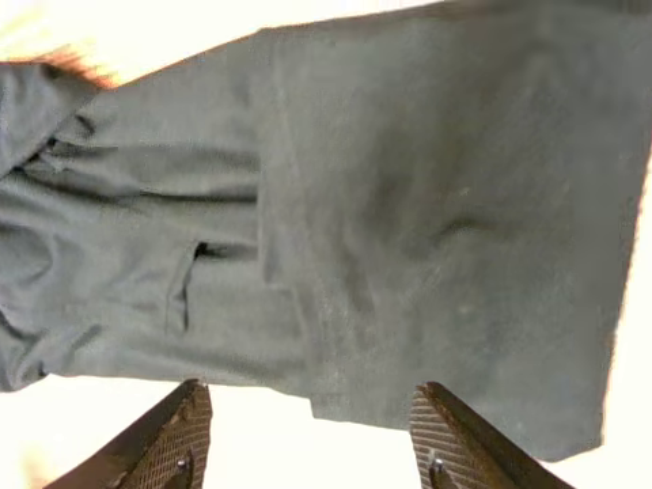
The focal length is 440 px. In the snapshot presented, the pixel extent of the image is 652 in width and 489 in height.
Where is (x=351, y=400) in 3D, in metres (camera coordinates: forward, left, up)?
(0.280, -0.016, -0.099)

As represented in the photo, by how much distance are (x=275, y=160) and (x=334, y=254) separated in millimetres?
60

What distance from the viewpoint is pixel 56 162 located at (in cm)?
22.5

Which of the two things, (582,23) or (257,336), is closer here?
(582,23)

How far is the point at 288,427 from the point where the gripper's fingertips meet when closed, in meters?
0.24

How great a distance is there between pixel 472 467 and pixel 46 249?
10.81 inches

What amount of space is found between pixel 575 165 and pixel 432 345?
0.12 meters

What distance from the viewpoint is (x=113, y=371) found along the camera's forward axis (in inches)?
12.43

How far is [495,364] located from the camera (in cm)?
24.9

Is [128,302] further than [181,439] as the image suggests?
Yes

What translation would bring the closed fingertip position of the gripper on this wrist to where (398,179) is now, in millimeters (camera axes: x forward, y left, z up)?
(124, -39, 66)

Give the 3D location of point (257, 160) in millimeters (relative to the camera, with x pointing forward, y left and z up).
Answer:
(233, 37, 44)

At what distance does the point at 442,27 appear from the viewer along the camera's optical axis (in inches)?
7.35

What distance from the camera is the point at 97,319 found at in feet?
0.96

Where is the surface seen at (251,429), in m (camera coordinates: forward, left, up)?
(0.326, 0.055, -0.138)

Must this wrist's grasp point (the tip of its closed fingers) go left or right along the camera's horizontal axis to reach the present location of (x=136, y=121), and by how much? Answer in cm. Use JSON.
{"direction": "left", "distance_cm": 8.9}

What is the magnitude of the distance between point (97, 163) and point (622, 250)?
25.9 centimetres

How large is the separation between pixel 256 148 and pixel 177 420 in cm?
17.6

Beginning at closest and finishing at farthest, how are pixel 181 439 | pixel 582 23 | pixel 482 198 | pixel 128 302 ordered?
pixel 181 439, pixel 582 23, pixel 482 198, pixel 128 302

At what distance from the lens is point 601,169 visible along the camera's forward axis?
19.5 cm

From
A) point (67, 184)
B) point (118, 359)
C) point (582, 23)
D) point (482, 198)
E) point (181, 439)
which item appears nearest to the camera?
point (181, 439)

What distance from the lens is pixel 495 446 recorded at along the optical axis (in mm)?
65

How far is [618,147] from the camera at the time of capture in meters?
0.19

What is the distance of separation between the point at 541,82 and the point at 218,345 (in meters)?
0.23

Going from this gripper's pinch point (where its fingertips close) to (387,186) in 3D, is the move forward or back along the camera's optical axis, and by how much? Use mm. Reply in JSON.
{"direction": "forward", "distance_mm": 127}

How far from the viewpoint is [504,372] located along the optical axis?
9.85 inches
